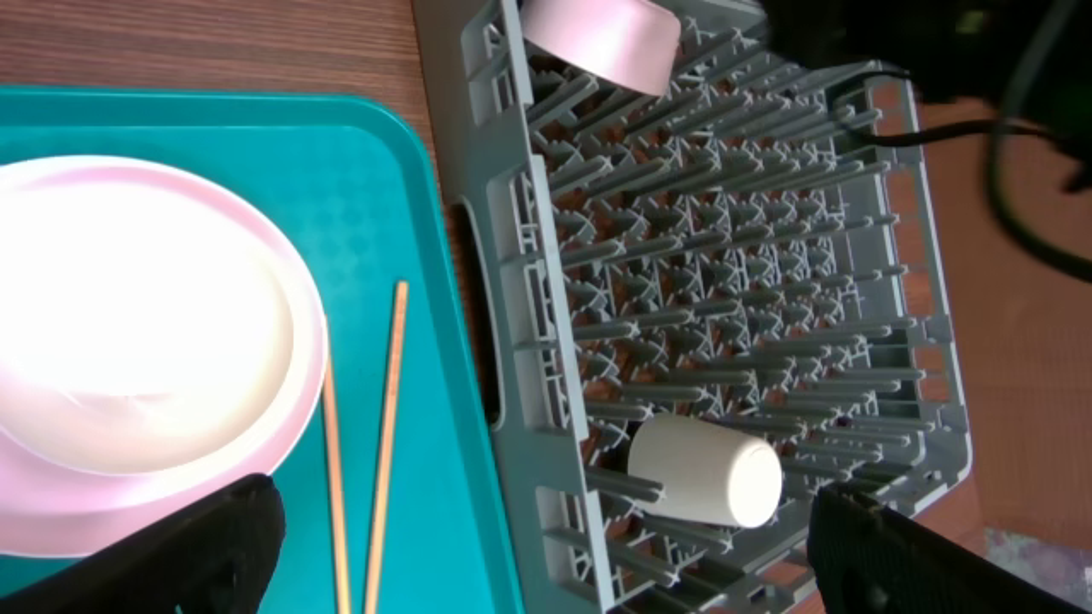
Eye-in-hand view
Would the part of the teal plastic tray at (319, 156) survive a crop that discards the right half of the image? Yes.
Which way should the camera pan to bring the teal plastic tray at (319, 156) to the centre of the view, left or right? Left.
